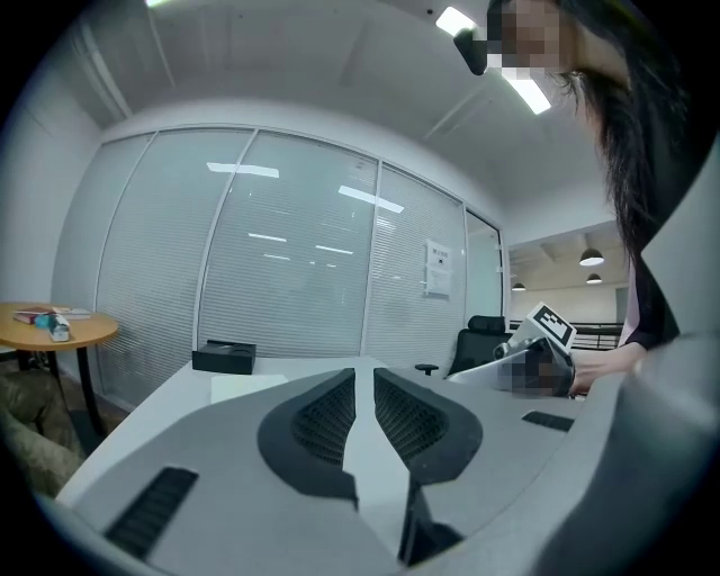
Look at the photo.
Please tell me the depth of the surface at x=386, y=215 as seen from the camera. In cm, please. Format: JSON
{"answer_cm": 122}
Please tell me the depth of the surface at x=447, y=224 as seen from the camera. In cm, please. Format: JSON
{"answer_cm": 147}
Please tell me the depth of the surface at x=356, y=173 as seen from the camera. In cm, please. Format: JSON
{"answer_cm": 117}
Please tell me the depth of the surface at x=505, y=187 as seen from the camera. In cm, please. Format: JSON
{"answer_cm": 191}
Please tell me the depth of the surface at x=307, y=200 as seen from the camera. In cm, please. Format: JSON
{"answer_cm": 102}
